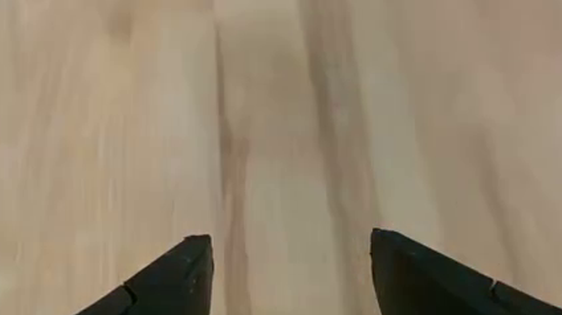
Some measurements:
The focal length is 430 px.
Q: between pixel (419, 28) and pixel (436, 224) which is further from camera
Answer in a sentence.
A: Of pixel (419, 28) and pixel (436, 224), the camera is farther from pixel (419, 28).
Q: between pixel (131, 4) and pixel (377, 170) which is further from camera
Answer in a sentence.
A: Of pixel (131, 4) and pixel (377, 170), the camera is farther from pixel (131, 4).
Q: What depth would a depth sensor at the camera report for pixel (471, 93)? I need it in inches. Answer in a sentence.
A: By my estimate, pixel (471, 93) is 8.6 inches from the camera.
Q: From where this photo was taken, how far away is pixel (223, 192)? I need it in inches. Answer in a sentence.
A: The photo places pixel (223, 192) at a depth of 7.7 inches.
Q: How far do you reckon pixel (131, 4) is from pixel (471, 93)? I need it in inches. Answer in a sentence.
A: Pixel (471, 93) lies at a distance from pixel (131, 4) of about 7.5 inches.
Q: depth of pixel (47, 107)
I need it in inches. Answer in a sentence.
A: Measured from the camera, pixel (47, 107) is 8.4 inches away.
